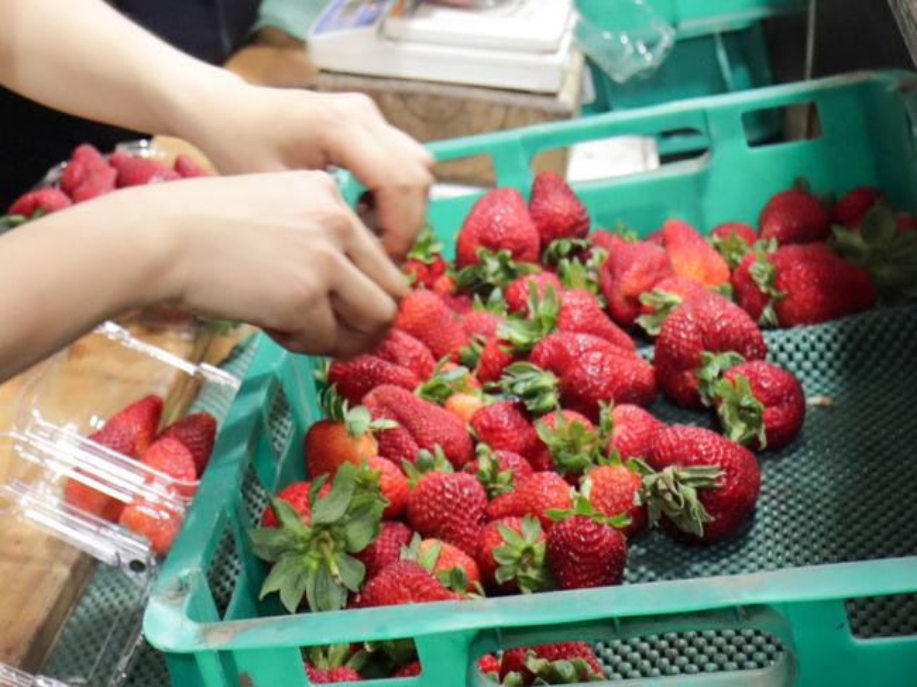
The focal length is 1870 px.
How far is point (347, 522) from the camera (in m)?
0.76
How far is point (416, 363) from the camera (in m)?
0.86
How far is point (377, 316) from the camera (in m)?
0.66
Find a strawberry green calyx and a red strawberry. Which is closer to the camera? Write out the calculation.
Strawberry green calyx: pixel (320, 545), depth: about 76.0 cm
Red strawberry: pixel (800, 285), depth: about 87.7 cm
Comparison: 76.0 < 87.7
Answer: strawberry green calyx
